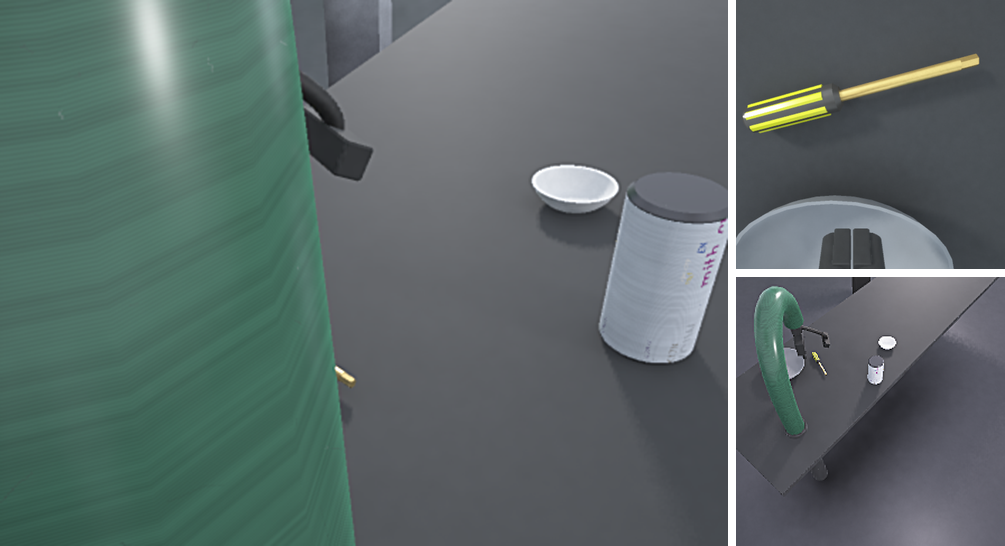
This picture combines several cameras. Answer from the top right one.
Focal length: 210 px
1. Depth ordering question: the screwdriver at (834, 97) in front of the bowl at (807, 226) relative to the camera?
Yes.
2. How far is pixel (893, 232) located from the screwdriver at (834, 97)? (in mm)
148mm
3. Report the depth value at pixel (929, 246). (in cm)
Somewhere near 18.5cm.
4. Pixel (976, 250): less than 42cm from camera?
Yes.
